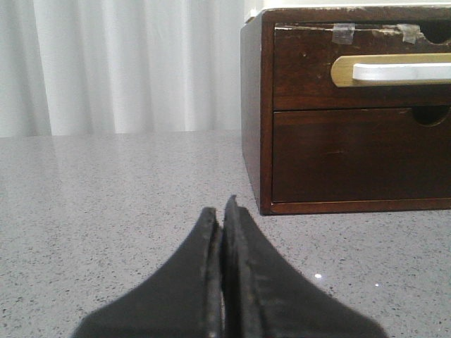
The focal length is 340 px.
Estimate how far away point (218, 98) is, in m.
0.794
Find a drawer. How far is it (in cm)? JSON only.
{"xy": [385, 154], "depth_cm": 36.2}
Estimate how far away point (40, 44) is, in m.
0.733
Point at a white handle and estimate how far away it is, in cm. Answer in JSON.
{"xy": [365, 72], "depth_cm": 31.3}
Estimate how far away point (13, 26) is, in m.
0.728
